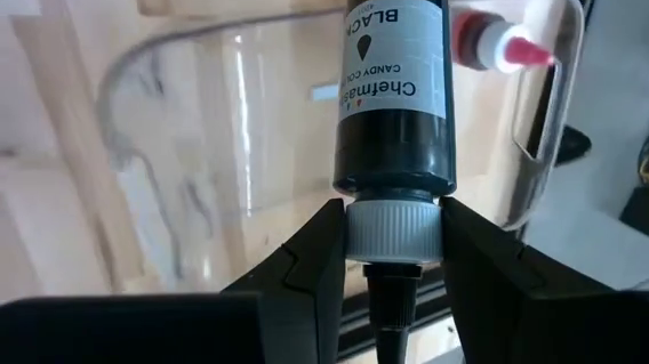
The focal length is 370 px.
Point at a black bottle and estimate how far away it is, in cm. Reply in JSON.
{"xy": [394, 152], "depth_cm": 9.3}
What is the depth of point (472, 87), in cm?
34.4
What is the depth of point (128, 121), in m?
0.230
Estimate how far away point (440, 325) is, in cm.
48.5
